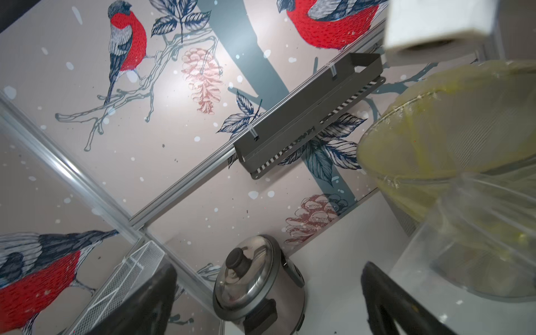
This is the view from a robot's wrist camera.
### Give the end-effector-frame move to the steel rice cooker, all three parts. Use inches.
left by 0.6 inches; down by 12.6 inches; forward by 7.1 inches

